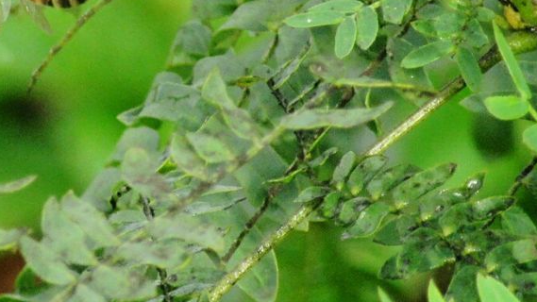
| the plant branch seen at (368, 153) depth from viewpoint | 15.7 centimetres |
